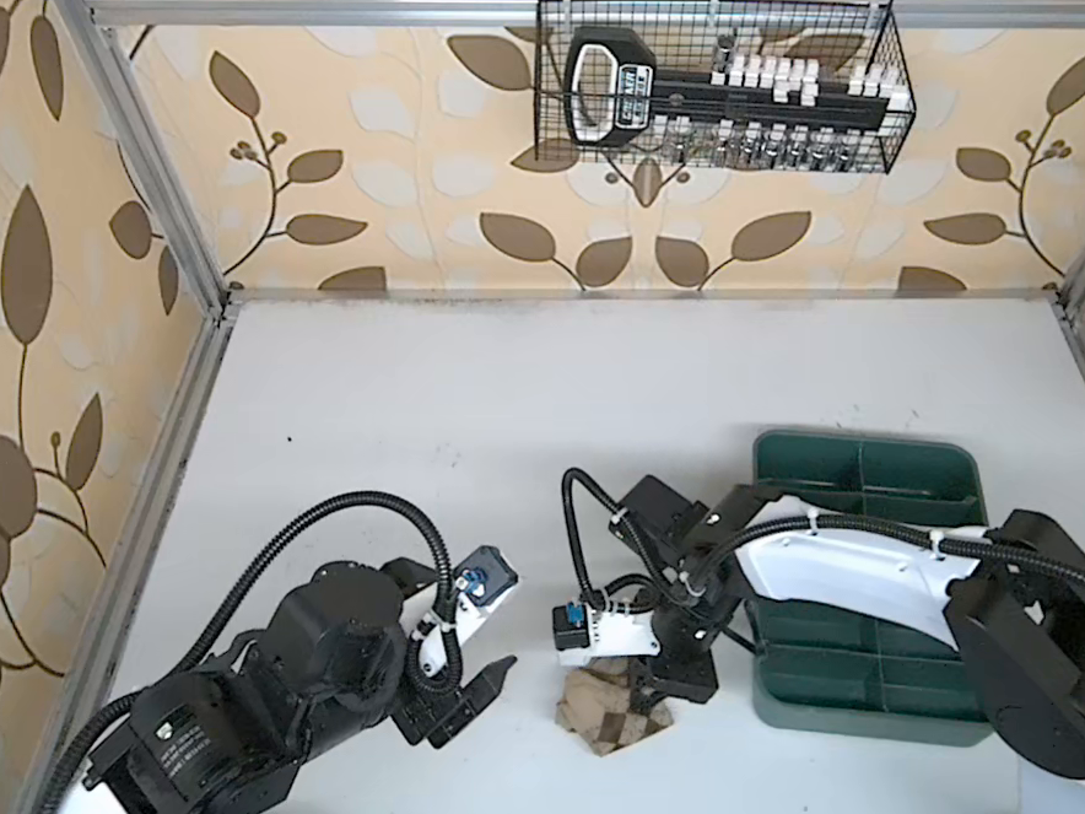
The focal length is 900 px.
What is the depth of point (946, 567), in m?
0.538
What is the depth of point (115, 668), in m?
0.919
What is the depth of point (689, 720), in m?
0.864
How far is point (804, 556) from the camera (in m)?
0.617
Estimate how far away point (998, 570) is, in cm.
53.7
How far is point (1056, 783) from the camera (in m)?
0.512
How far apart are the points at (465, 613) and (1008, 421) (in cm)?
78.7
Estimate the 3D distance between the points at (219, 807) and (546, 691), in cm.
43.0
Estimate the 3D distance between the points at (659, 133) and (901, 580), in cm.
50.7
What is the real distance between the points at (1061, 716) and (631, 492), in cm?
36.7
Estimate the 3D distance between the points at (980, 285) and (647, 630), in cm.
76.6
